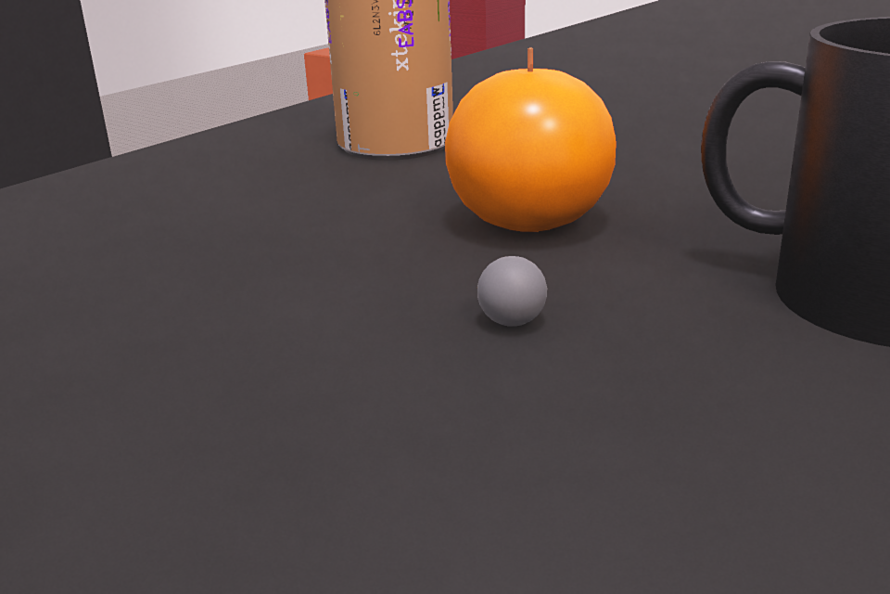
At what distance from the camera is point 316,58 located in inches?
124.12

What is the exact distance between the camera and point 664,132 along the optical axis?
57.6 cm

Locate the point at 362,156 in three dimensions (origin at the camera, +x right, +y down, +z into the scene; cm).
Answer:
(-5.0, -8.6, 54.5)

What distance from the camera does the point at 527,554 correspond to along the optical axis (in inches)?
9.04

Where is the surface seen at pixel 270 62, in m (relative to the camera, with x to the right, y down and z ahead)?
(-1.128, -1.511, 5.778)

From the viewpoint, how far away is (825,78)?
30.7 centimetres

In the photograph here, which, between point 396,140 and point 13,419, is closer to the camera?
point 13,419

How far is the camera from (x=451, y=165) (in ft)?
1.35

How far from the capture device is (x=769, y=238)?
41.2 centimetres

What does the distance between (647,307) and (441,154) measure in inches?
9.13

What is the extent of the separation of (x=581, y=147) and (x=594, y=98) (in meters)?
0.03

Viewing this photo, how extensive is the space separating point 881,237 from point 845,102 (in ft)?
0.15

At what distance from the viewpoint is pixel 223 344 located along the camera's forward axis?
33.8 centimetres

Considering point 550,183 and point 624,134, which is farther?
point 624,134

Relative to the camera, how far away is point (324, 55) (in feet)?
10.28

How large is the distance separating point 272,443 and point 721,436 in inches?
5.44

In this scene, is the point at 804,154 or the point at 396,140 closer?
the point at 804,154

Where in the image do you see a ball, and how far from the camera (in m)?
[512, 290], 0.327 m
